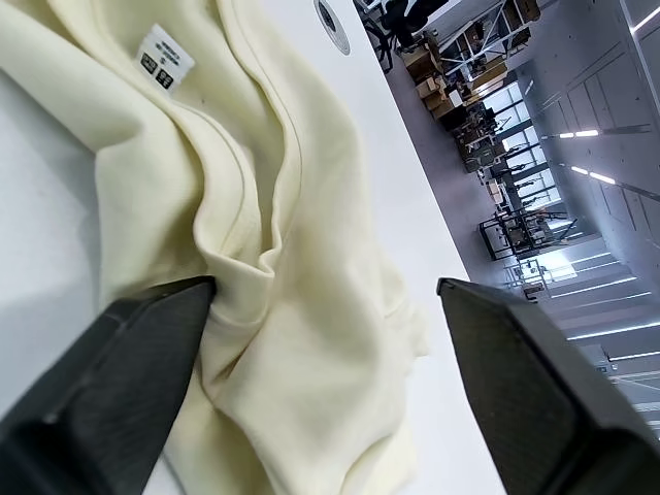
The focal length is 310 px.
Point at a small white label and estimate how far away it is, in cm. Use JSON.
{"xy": [163, 61], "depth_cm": 9.8}
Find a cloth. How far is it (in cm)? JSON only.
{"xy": [230, 177], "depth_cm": 9.3}
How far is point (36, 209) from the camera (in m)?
0.074
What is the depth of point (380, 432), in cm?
10.7
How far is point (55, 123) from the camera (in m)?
0.083
